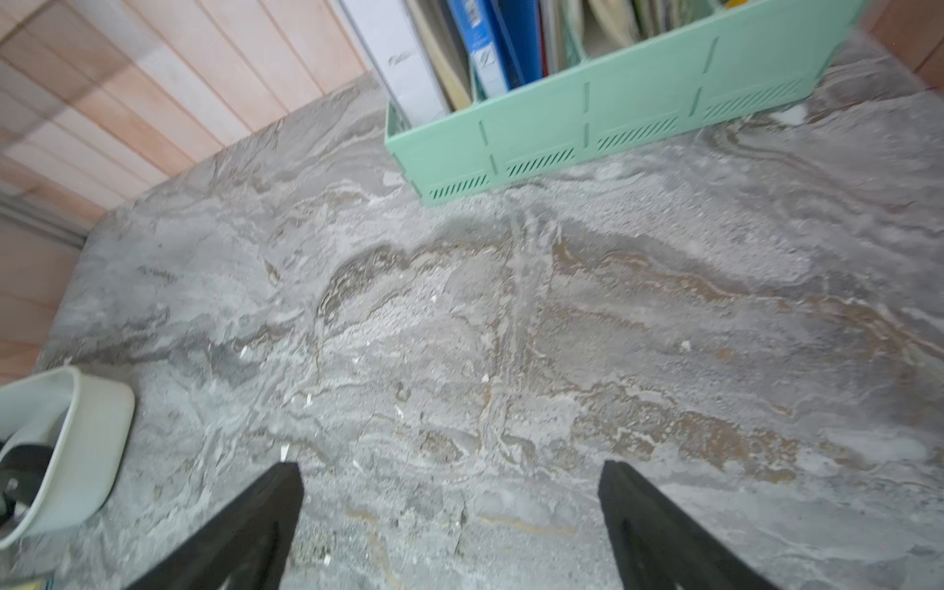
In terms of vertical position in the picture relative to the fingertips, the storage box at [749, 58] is further up.
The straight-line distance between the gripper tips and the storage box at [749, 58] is 319 mm.
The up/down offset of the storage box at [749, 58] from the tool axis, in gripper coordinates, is 120 mm up.
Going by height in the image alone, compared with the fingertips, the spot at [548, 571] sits lower.
